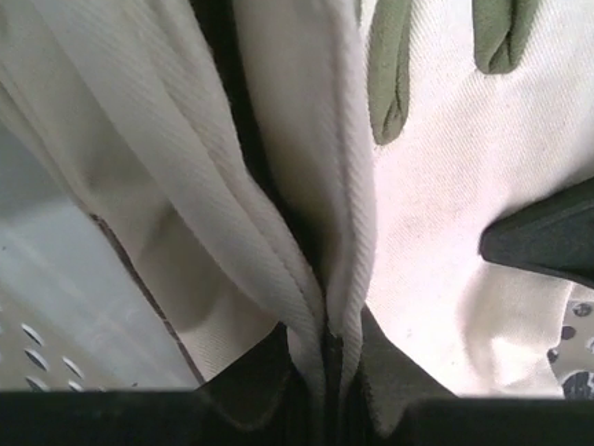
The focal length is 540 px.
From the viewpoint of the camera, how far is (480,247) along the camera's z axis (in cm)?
17.2

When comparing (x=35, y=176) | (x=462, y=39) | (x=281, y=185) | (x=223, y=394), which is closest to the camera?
(x=223, y=394)

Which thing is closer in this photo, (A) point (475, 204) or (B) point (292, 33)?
(B) point (292, 33)

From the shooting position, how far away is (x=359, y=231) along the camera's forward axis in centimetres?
9.2

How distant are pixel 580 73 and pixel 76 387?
17.8 cm

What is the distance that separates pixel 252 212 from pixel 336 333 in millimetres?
29

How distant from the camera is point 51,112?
12.3 centimetres

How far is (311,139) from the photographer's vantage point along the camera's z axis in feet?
0.291

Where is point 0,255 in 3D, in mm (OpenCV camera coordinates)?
(-86, 9, 161)

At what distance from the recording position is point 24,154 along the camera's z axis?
0.158m

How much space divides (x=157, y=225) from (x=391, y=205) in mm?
64

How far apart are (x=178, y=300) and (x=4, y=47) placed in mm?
69

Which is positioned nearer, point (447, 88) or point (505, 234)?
point (447, 88)

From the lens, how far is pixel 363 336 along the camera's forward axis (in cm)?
10.6

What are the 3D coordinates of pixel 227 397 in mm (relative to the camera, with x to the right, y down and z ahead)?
(-10, 25, 78)

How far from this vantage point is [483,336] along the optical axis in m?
0.193

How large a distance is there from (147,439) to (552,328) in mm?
181

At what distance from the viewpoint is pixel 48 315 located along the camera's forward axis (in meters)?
0.170

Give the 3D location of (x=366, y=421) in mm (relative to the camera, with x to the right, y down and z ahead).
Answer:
(5, 15, 40)

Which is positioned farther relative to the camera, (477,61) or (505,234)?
(505,234)

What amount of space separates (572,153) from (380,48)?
0.238 ft

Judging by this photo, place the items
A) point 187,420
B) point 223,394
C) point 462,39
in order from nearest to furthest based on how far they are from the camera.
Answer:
point 187,420, point 223,394, point 462,39

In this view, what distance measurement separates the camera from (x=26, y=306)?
0.546 feet
